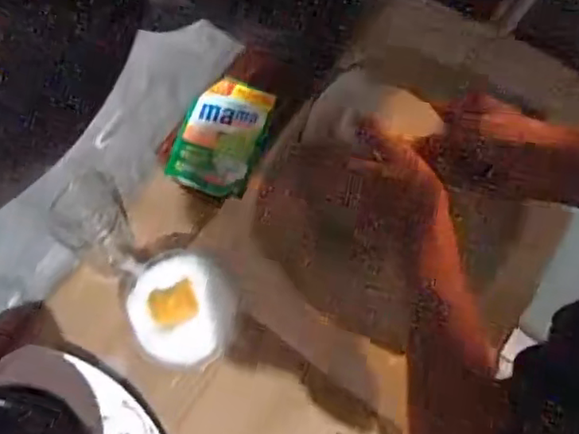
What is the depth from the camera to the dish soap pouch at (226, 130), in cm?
74.0
